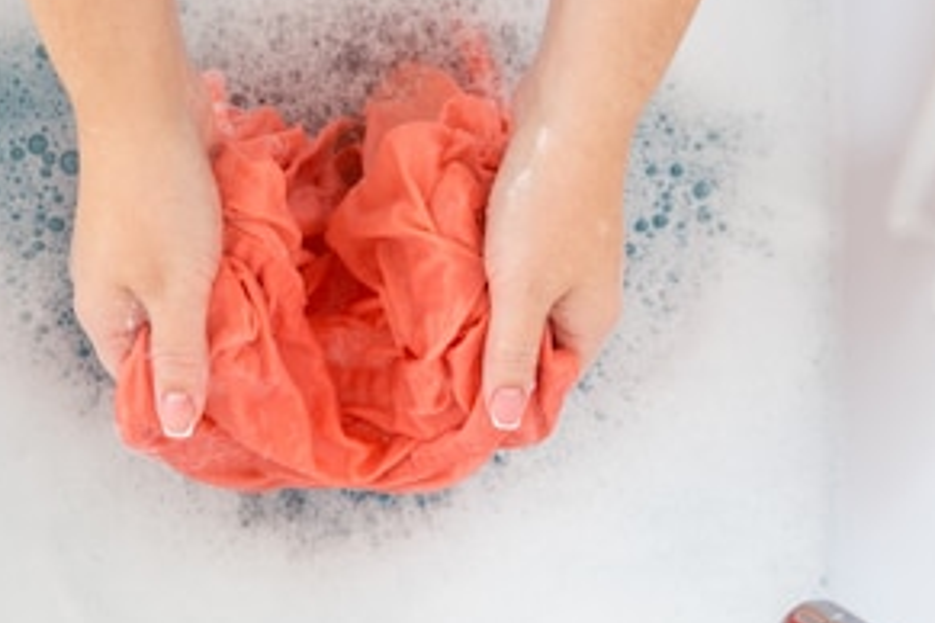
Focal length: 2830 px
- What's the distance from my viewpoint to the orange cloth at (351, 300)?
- 114.0 cm
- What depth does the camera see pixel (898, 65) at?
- 119.5 cm
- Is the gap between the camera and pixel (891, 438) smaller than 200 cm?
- yes
